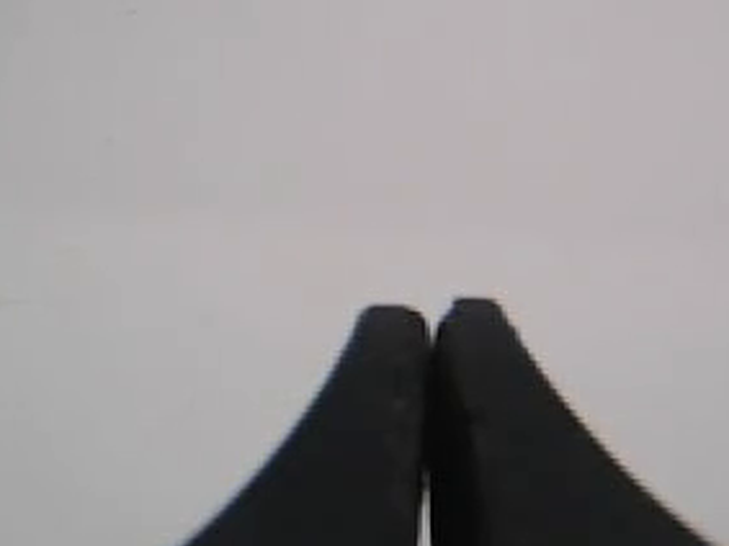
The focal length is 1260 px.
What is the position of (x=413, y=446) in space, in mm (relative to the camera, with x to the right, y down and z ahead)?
(4, 13, 95)

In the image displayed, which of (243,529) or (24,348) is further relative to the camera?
(24,348)

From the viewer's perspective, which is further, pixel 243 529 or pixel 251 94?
pixel 251 94

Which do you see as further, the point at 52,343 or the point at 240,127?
the point at 240,127

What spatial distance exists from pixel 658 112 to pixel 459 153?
0.09m

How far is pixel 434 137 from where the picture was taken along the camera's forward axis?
51.0 cm

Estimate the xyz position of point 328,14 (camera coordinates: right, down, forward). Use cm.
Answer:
(-1.8, -12.4, 59.8)

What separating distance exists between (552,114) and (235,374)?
194 millimetres

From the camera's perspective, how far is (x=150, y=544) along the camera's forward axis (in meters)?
0.36

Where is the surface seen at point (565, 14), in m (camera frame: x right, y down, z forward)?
(0.097, -0.124, 0.597)

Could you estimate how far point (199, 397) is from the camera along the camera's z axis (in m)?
0.40

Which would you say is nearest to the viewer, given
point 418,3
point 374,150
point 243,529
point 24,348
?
point 243,529

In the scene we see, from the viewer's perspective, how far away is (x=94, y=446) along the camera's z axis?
38.3cm

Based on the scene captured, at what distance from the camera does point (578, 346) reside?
0.41 meters

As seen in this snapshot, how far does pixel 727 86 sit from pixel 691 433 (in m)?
0.21

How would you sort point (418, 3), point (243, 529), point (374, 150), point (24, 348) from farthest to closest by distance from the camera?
point (418, 3), point (374, 150), point (24, 348), point (243, 529)

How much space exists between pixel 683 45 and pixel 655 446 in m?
0.26

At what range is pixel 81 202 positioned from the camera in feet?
1.57

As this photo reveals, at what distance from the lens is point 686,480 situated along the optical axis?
14.41 inches

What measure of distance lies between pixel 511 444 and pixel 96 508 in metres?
0.29

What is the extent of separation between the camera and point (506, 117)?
522 millimetres

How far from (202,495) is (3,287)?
0.394ft

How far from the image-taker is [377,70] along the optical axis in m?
0.55
